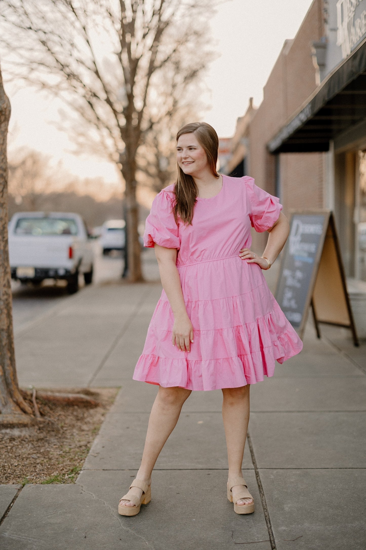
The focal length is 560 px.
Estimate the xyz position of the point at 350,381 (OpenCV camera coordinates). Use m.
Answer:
(1.46, 0.93, 4.85)

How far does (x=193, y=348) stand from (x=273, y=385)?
7.91 feet

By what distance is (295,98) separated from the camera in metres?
11.0

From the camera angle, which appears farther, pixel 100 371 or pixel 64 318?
pixel 64 318

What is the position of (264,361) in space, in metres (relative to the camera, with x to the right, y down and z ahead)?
(0.39, 0.42, 2.70)

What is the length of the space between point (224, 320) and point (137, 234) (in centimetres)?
1165

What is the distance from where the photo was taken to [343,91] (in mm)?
4934

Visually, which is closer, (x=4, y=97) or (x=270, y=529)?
(x=270, y=529)

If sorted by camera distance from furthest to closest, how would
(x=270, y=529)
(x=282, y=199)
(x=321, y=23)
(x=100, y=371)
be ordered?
(x=282, y=199) → (x=321, y=23) → (x=100, y=371) → (x=270, y=529)

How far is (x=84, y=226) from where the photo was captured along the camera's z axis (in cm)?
1398

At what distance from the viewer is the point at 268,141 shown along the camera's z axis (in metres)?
17.6

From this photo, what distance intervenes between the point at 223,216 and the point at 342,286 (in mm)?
3659

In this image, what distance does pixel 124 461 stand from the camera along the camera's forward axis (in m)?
3.32

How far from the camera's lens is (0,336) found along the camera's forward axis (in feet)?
12.3

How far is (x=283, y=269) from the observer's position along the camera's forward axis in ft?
21.6

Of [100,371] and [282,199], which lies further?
[282,199]

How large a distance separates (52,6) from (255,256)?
721 centimetres

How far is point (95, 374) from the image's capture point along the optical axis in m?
5.31

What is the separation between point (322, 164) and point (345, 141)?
2810 mm

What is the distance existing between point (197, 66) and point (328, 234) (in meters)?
8.55

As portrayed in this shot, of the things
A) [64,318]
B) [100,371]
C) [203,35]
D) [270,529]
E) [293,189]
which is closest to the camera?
[270,529]

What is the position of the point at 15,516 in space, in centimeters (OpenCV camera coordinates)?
(-81, 116, 269)

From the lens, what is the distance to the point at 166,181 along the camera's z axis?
34.4m
